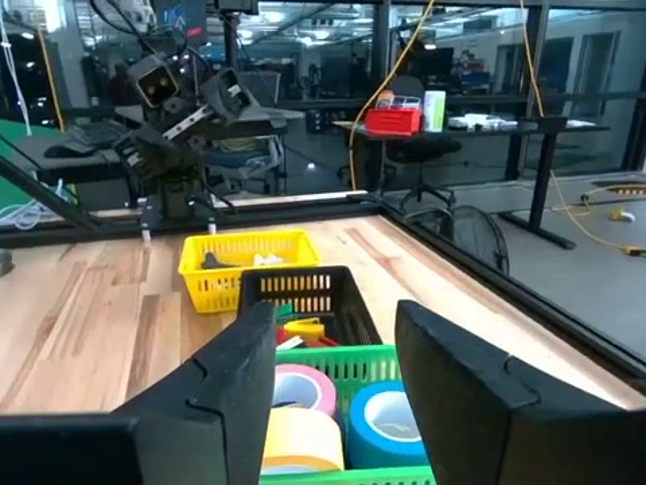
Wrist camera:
From where this photo was taken, how far away is pixel 424,253? Answer: Estimated at 0.64 m.
How do pixel 641,434 and pixel 513,72 compare, which is closer to the camera? Answer: Pixel 641,434 is in front.
is pixel 443,171 nearer to camera compared to pixel 489,319
Return a boolean. Answer: False
Estimate the distance from the camera to pixel 598,46. Answer: 3.72 m.
please estimate depth for pixel 626,43 Answer: Around 3.76 m.
